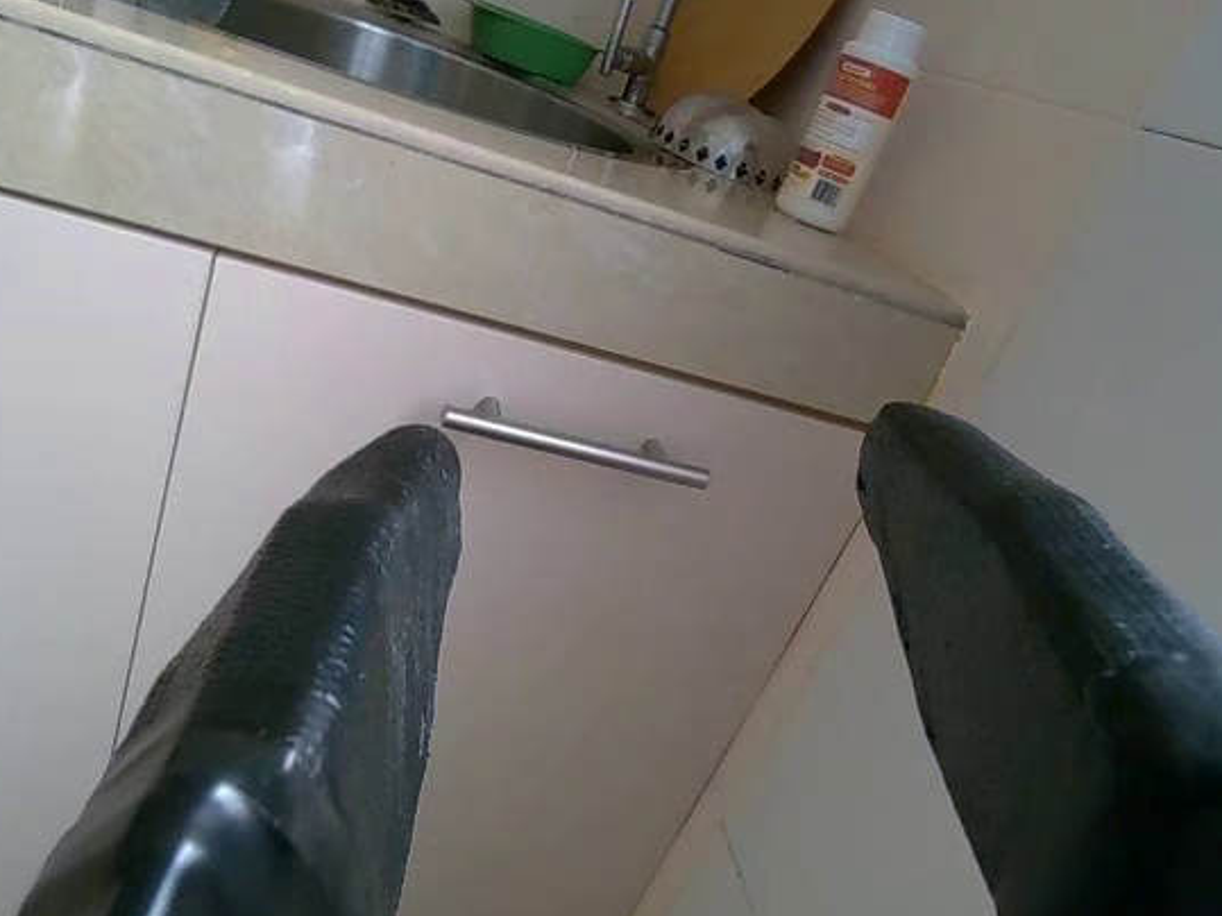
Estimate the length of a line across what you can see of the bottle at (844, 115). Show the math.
Actual span ≈ 4.9 cm
Edges: (820, 104), (888, 135)
Span in the image = √((888 - 820)² + (135 - 104)²) = 75 px
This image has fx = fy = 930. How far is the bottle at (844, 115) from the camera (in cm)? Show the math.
Distance = focal length × actual span / span in the image = 930 × 4.9 / 75 = 60.8 cm
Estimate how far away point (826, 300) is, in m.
0.510
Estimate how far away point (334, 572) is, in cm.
6.6
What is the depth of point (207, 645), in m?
0.061
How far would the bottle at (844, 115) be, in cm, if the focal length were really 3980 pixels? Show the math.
Distance = focal length × actual span / span in the image = 3980 × 4.9 / 75 = 260.0 cm
